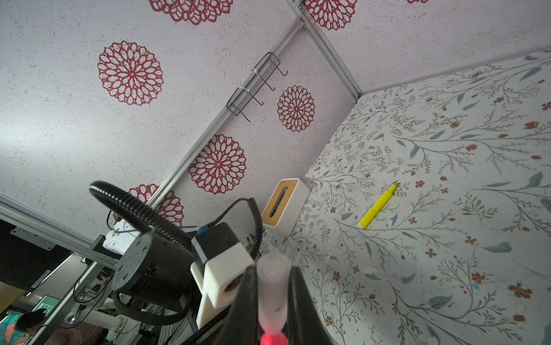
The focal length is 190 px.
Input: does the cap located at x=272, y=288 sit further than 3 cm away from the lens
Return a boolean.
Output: true
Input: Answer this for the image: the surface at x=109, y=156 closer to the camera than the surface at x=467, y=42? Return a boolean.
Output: false
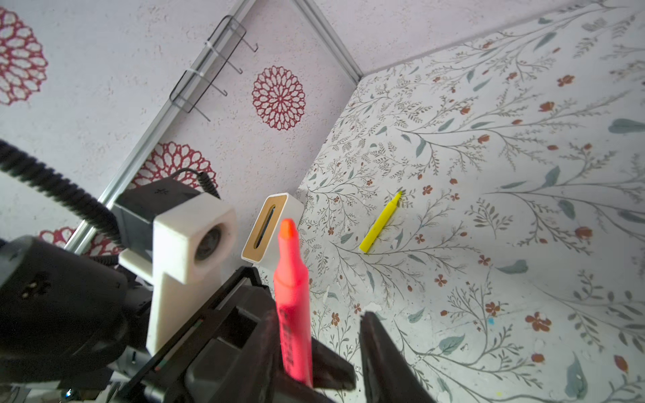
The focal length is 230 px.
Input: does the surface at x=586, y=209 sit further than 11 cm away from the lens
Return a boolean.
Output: true
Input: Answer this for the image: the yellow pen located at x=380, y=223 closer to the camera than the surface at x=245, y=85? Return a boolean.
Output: true
